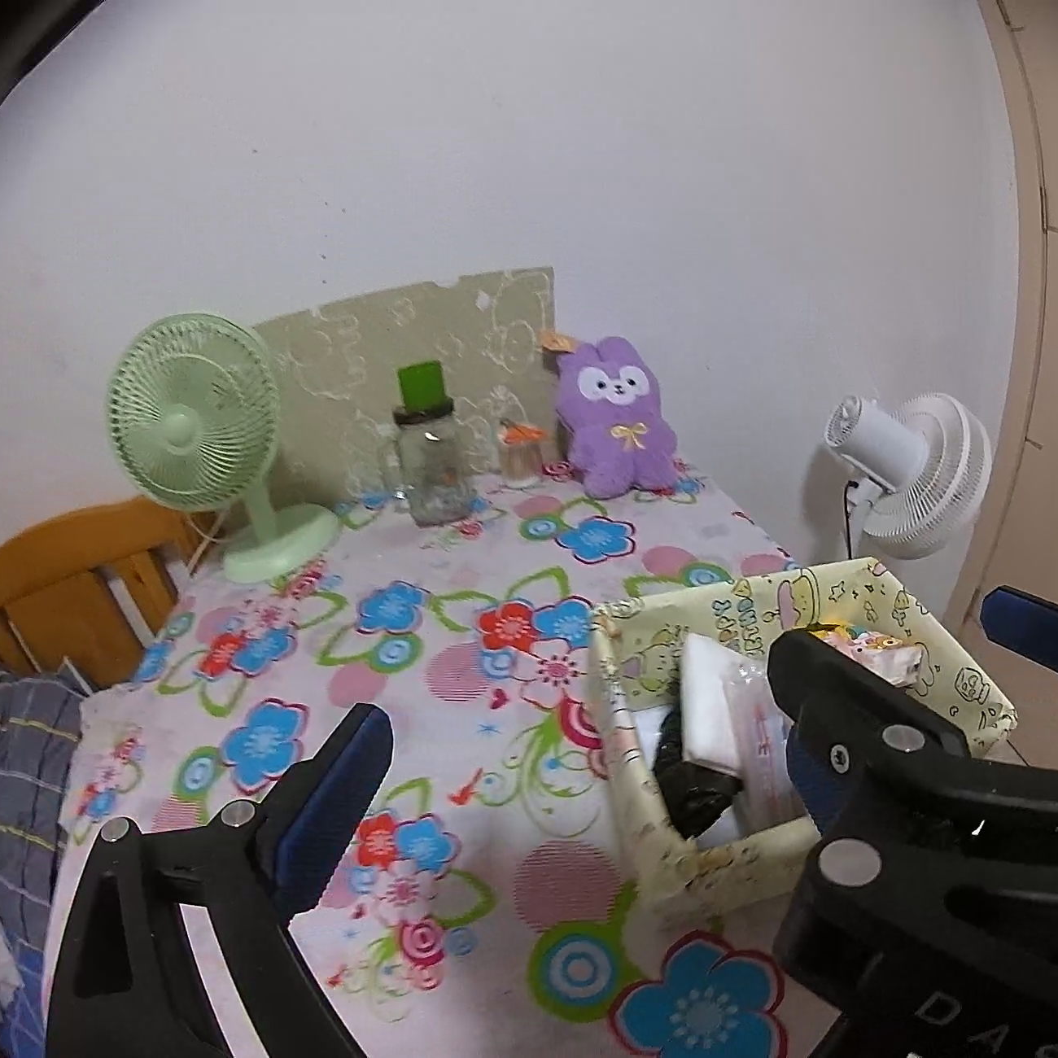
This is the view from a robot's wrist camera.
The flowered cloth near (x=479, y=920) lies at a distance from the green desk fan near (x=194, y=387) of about nineteen inches.
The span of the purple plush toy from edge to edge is five inches.
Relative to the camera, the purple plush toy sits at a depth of twenty-three inches.
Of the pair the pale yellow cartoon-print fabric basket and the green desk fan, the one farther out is the green desk fan.
